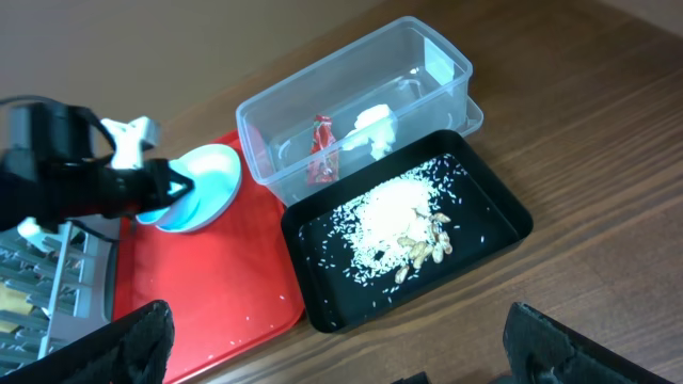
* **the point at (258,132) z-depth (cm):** 57.3
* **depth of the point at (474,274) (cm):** 38.8
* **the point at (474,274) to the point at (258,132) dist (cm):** 38.9
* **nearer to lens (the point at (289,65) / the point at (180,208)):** point at (180,208)
